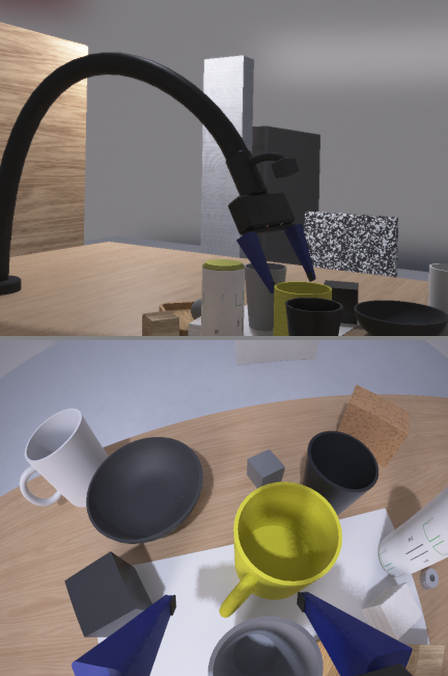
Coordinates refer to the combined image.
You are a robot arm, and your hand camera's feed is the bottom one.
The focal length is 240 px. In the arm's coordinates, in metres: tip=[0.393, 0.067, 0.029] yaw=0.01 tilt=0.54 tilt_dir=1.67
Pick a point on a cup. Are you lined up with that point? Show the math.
Cup: at (264, 657)
Spot straight below the gripper: (237, 600)
Offset right in the picture ≈ 0.025 m
Offset up in the picture ≈ -0.049 m
Picture right, in the arm's axes = (cos(yaw), sin(yaw)) = (cos(0.01), sin(0.01)) = (1.000, 0.010)
Picture up, in the arm's axes = (-sin(yaw), cos(yaw)) = (-0.010, 1.000)
Move = offset right × picture right + offset up × picture up = 0.025 × (1.000, 0.010) + (-0.049) × (-0.010, 1.000) = (0.025, -0.049) m
Target = tip + move = (0.393, 0.067) + (0.025, -0.049) = (0.418, 0.018) m
Length of the move = √(0.025² + (-0.049)²) = 0.055 m
Lined up (within 0.02 m)? 0.055 ≥ 0.02, so no
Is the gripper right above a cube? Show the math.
Cube: at (265, 468)
Spot straight below the gripper: (237, 600)
Offset right in the picture ≈ 0.034 m
Offset up in the picture ≈ 0.142 m
Picture right, in the arm's axes = (cos(yaw), sin(yaw)) = (cos(0.01), sin(0.01)) = (1.000, 0.010)
Picture up, in the arm's axes = (-sin(yaw), cos(yaw)) = (-0.010, 1.000)
Move = offset right × picture right + offset up × picture up = 0.034 × (1.000, 0.010) + 0.142 × (-0.010, 1.000) = (0.033, 0.142) m
Target = tip + move = (0.393, 0.067) + (0.033, 0.142) = (0.426, 0.209) m
Length of the move = √(0.033² + 0.142²) = 0.146 m
Lined up (within 0.02 m)? 0.146 ≥ 0.02, so no
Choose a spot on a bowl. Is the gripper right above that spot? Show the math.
Bowl: at (144, 490)
Spot straight below the gripper: (237, 600)
Offset right in the picture ≈ -0.109 m
Offset up in the picture ≈ 0.138 m
Picture right, in the arm's axes = (cos(yaw), sin(yaw)) = (cos(0.01), sin(0.01)) = (1.000, 0.010)
Picture up, in the arm's axes = (-sin(yaw), cos(yaw)) = (-0.010, 1.000)
Move = offset right × picture right + offset up × picture up = -0.109 × (1.000, 0.010) + 0.138 × (-0.010, 1.000) = (-0.110, 0.137) m
Target = tip + move = (0.393, 0.067) + (-0.110, 0.137) = (0.283, 0.204) m
Length of the move = √((-0.110)² + 0.137²) = 0.176 m
Lined up (within 0.02 m)? 0.176 ≥ 0.02, so no
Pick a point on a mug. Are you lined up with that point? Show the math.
Mug: at (282, 542)
Spot straight below the gripper: (237, 600)
Offset right in the picture ≈ 0.049 m
Offset up in the picture ≈ 0.065 m
Picture right, in the arm's axes = (cos(yaw), sin(yaw)) = (cos(0.01), sin(0.01)) = (1.000, 0.010)
Picture up, in the arm's axes = (-sin(yaw), cos(yaw)) = (-0.010, 1.000)
Move = offset right × picture right + offset up × picture up = 0.049 × (1.000, 0.010) + 0.065 × (-0.010, 1.000) = (0.048, 0.065) m
Target = tip + move = (0.393, 0.067) + (0.048, 0.065) = (0.441, 0.132) m
Length of the move = √(0.048² + 0.065²) = 0.081 m
Lined up (within 0.02 m)? 0.081 ≥ 0.02, so no
